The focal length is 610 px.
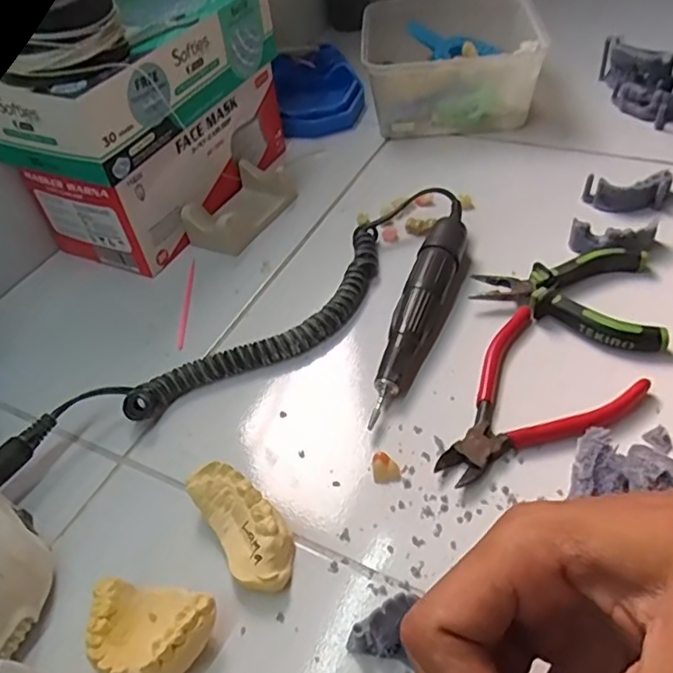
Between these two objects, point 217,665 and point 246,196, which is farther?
point 246,196

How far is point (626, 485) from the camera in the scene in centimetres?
29.6

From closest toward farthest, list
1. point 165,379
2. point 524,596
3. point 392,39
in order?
point 524,596 → point 165,379 → point 392,39

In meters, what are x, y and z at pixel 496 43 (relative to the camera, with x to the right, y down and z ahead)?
(0.155, -0.282, 0.585)

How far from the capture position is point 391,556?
29.7 cm

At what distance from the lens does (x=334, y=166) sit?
1.879 ft

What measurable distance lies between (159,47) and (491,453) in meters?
0.322

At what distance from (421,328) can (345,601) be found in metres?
0.160

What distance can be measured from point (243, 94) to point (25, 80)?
168mm

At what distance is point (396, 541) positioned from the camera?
0.301 metres

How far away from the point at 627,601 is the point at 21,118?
0.404 metres

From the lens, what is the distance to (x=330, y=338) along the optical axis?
396 millimetres

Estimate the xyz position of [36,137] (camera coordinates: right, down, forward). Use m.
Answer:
(-0.190, -0.126, 0.385)

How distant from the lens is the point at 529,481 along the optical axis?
31.3cm

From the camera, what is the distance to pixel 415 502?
0.314m

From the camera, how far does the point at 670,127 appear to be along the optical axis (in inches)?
20.32

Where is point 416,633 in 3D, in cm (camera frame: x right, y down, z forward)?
(2.5, 9.1, 18.8)

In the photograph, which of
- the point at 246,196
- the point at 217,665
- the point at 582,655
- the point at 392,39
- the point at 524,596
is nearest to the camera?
the point at 524,596

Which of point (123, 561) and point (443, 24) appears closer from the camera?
point (123, 561)

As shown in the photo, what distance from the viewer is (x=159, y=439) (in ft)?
1.187

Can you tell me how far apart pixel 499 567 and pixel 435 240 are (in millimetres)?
256

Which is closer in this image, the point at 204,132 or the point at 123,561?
the point at 123,561

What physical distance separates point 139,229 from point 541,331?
282mm
